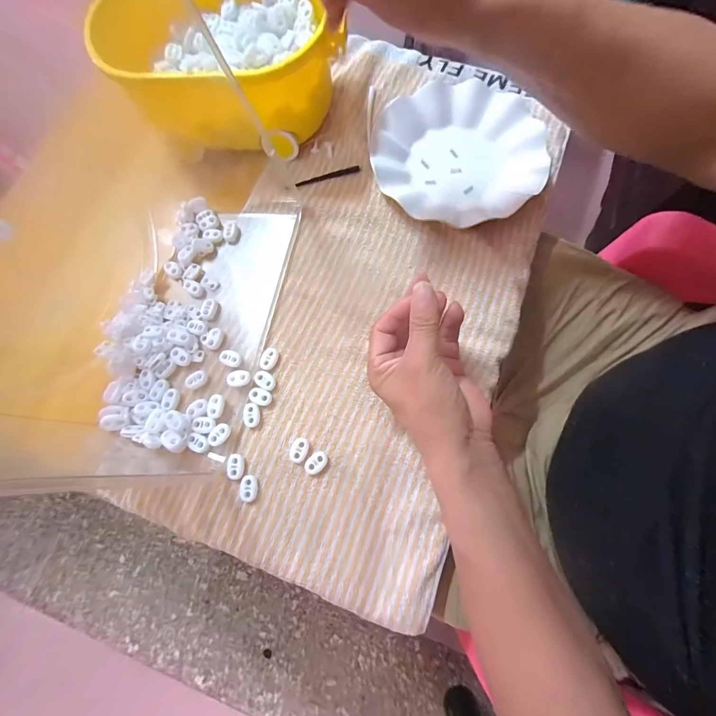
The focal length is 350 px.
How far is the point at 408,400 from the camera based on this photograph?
0.810 feet

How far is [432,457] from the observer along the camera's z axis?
0.786 ft

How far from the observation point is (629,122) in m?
0.275

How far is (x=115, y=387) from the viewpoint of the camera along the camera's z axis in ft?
1.086

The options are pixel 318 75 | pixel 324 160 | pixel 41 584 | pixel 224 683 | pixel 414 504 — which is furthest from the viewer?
pixel 41 584

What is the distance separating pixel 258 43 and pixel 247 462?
414 mm

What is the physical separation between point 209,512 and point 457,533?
214 millimetres

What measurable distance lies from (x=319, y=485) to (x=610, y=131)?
1.276ft

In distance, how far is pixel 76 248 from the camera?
451mm

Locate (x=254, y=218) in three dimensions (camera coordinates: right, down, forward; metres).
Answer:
(-0.114, -0.154, 0.383)

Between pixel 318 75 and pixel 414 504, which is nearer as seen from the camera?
pixel 414 504

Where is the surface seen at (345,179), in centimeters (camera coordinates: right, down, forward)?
(-1.4, -20.3, 39.3)

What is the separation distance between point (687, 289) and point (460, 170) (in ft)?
0.933

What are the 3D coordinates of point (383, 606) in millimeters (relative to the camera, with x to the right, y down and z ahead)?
(21, 205, 285)

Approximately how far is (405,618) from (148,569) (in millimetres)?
763

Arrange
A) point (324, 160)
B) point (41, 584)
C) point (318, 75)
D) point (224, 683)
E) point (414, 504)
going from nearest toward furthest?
point (414, 504)
point (318, 75)
point (324, 160)
point (224, 683)
point (41, 584)

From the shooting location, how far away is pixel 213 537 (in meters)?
0.303

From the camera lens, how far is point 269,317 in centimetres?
35.5

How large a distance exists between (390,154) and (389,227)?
0.086 metres

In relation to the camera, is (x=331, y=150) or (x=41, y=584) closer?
(x=331, y=150)

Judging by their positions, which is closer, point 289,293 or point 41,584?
point 289,293

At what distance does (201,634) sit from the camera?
728 millimetres

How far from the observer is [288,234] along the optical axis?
0.376 meters
